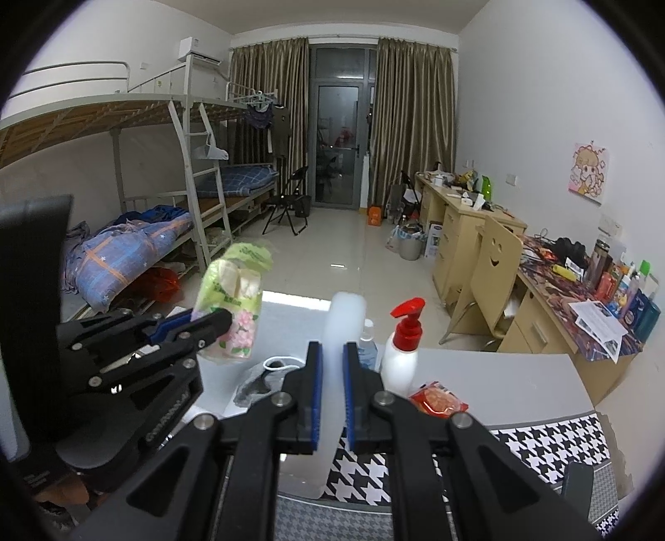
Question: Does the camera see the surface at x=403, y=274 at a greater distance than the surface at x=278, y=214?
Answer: no

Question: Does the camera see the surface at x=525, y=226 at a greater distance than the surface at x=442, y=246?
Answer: no

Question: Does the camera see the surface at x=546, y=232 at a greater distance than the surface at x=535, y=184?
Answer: no

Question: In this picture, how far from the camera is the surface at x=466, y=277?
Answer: ~1.34 m

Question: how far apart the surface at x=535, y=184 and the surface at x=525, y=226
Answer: ~0.32 m

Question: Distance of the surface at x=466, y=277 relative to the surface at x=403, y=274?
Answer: ~0.87 m

